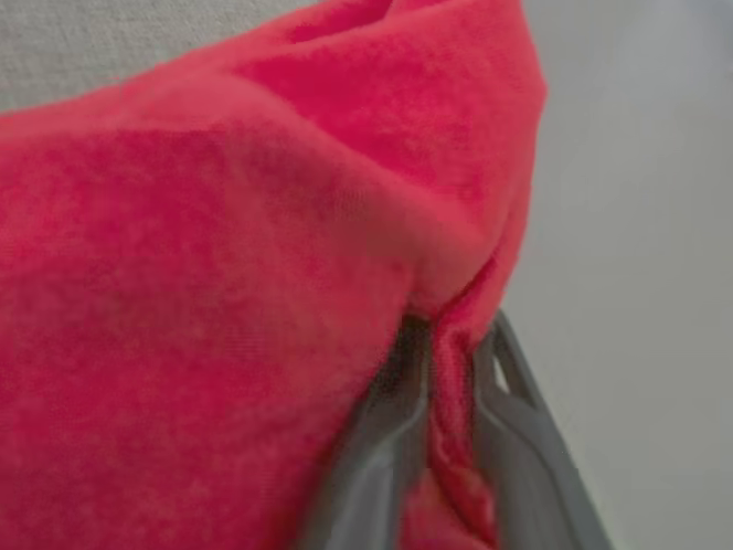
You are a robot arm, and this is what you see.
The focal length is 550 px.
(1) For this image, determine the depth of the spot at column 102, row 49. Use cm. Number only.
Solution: 18.1
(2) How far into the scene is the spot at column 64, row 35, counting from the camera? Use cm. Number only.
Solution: 18.1
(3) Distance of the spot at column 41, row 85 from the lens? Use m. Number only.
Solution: 0.172
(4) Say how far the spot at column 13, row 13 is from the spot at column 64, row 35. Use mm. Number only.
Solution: 19
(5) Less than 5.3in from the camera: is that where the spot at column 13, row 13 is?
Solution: No
